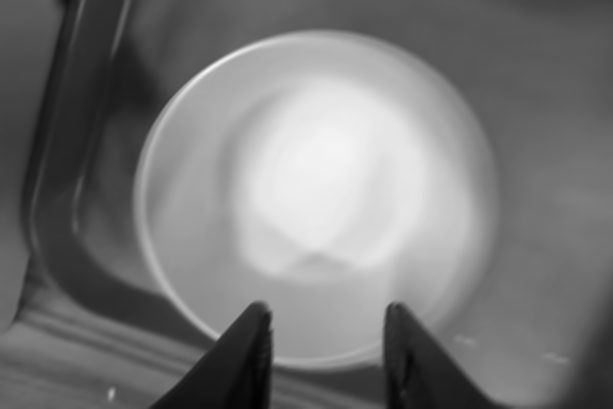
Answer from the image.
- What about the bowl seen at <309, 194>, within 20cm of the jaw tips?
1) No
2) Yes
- 2
